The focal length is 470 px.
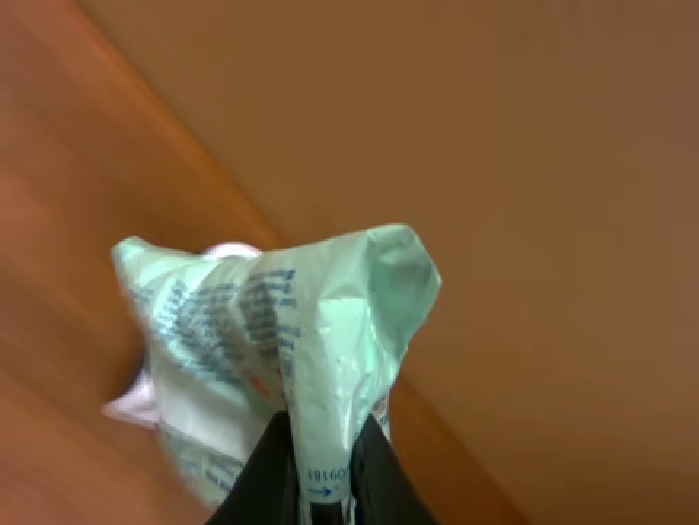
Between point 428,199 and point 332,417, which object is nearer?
point 332,417

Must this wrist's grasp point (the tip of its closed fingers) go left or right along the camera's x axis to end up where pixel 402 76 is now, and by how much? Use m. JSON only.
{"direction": "right", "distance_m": 0.038}

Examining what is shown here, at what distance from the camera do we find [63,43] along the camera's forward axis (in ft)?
1.111

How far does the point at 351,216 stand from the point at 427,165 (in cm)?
8.8

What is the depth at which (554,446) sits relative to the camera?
0.533 meters

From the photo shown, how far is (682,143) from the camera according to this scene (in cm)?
26.4

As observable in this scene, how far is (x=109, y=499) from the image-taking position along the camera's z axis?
29.3 cm

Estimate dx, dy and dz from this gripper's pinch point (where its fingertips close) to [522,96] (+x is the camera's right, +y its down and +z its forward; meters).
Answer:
(0.105, -0.131, 0.184)

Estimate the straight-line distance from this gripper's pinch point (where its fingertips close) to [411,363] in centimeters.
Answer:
44.2

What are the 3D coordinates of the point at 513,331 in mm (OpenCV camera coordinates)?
(145, 62, 427)

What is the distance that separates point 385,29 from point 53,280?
26.3 cm

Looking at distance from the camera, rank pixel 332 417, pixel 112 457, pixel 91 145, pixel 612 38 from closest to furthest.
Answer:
1. pixel 332 417
2. pixel 612 38
3. pixel 112 457
4. pixel 91 145

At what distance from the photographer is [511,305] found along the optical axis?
40.5 cm

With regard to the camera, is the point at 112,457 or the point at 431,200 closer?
the point at 112,457

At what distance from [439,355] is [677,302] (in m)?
0.217

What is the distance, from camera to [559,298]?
1.245 ft

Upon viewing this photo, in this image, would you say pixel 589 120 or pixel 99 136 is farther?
pixel 99 136

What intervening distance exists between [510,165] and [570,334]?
0.563ft

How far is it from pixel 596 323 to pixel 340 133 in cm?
25.1

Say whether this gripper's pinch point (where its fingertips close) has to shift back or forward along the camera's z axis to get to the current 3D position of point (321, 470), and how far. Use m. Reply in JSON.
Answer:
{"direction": "back", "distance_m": 0.020}

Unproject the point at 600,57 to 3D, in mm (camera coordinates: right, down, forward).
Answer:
(130, -106, 249)

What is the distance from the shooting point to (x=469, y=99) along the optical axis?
0.291 metres

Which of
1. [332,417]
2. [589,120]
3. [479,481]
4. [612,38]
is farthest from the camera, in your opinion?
[479,481]

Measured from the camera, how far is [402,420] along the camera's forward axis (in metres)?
0.534

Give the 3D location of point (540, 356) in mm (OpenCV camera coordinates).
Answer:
(173, 85, 436)

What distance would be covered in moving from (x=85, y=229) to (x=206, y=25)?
0.543 feet

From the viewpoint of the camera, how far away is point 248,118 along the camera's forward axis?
37.0 centimetres
